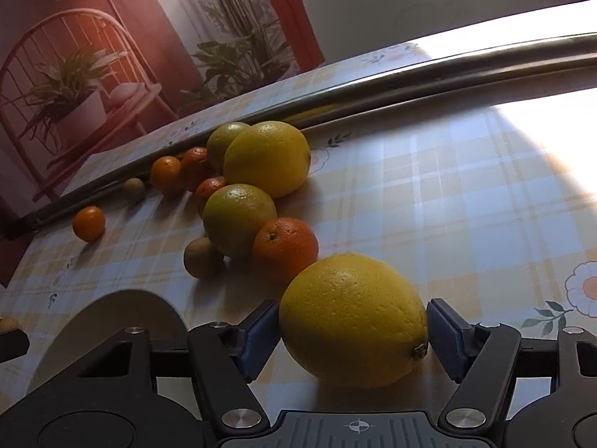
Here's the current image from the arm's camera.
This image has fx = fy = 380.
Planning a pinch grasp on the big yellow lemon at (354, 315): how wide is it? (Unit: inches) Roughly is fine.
2 inches
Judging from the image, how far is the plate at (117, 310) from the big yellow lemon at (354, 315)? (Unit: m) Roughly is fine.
0.20 metres
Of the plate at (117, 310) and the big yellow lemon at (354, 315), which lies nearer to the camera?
the big yellow lemon
